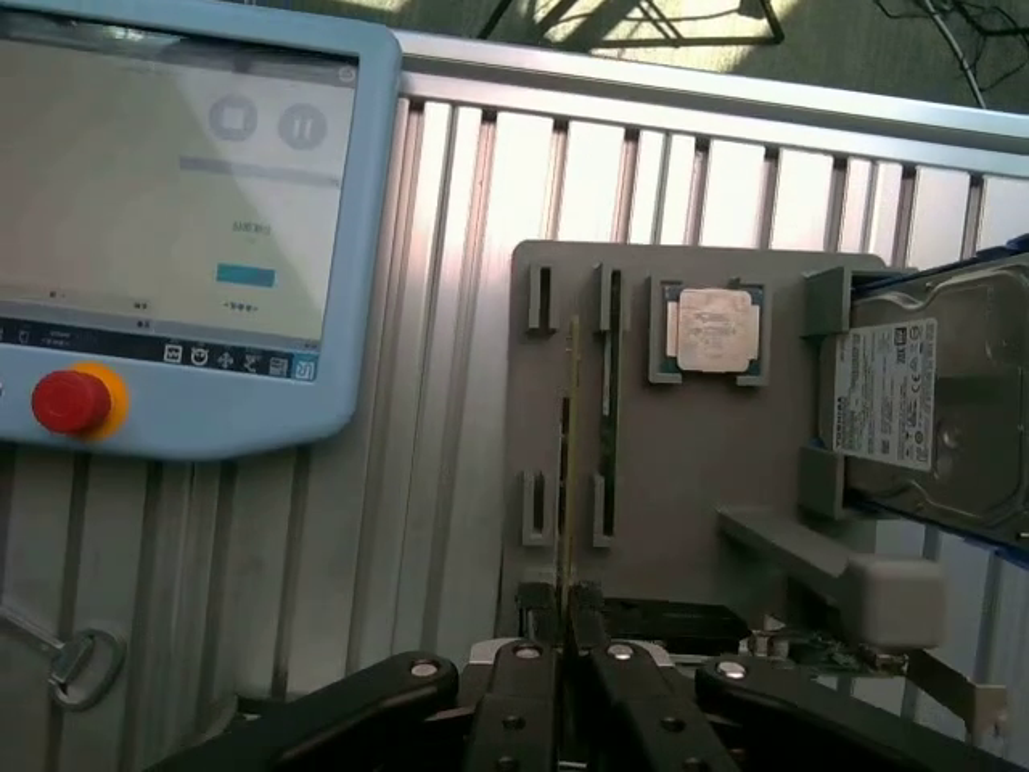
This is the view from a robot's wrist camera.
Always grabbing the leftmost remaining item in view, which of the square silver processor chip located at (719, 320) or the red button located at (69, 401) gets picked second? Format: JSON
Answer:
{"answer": "the square silver processor chip"}
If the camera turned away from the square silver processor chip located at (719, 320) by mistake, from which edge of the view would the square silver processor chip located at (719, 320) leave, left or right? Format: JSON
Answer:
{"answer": "right"}
